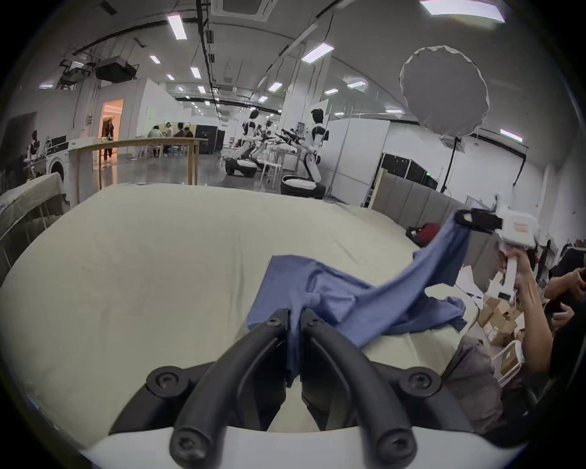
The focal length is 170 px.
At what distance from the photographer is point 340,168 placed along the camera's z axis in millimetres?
3337

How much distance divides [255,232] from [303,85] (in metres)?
6.401

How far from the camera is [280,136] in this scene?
2.505 m

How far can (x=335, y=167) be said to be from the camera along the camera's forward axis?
346.0 centimetres

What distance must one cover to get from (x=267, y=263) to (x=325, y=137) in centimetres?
254.5

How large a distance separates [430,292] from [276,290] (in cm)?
53.5

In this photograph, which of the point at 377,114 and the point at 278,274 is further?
the point at 377,114

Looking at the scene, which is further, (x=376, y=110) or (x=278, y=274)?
(x=376, y=110)

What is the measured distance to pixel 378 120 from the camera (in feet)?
7.790

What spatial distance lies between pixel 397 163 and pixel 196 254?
4.731 meters

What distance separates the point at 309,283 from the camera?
0.381 meters

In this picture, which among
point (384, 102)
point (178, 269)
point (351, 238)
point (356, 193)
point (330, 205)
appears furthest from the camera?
point (384, 102)

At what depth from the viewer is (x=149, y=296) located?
0.774ft

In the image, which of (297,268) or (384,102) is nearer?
(297,268)

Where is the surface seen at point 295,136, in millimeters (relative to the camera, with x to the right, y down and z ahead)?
(33, -1357, 2151)

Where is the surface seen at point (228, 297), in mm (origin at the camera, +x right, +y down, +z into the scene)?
(-122, 118, 302)

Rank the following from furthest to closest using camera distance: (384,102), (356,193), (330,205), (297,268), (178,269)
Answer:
(384,102) → (356,193) → (330,205) → (297,268) → (178,269)

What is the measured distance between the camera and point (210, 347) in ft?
0.667

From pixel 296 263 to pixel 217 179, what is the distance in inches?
126.42

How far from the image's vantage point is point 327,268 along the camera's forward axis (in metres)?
0.440

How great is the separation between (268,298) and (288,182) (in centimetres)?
245.4

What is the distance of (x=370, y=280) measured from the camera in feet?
1.518

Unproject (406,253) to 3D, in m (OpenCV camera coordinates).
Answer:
(0.541, 0.090, 0.715)
